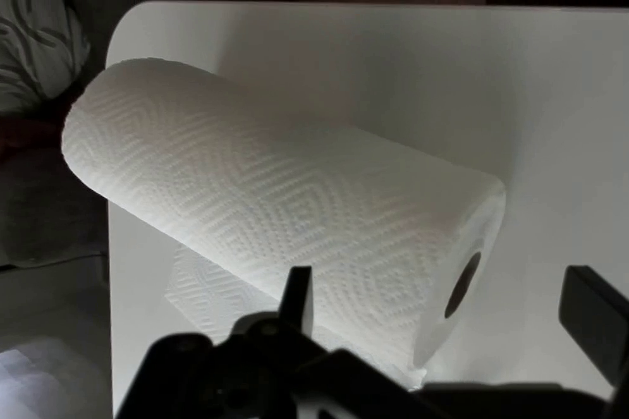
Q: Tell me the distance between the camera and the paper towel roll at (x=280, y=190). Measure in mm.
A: approximately 255 mm
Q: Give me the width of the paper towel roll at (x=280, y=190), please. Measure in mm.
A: approximately 110 mm
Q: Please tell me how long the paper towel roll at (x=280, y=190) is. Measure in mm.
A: approximately 305 mm
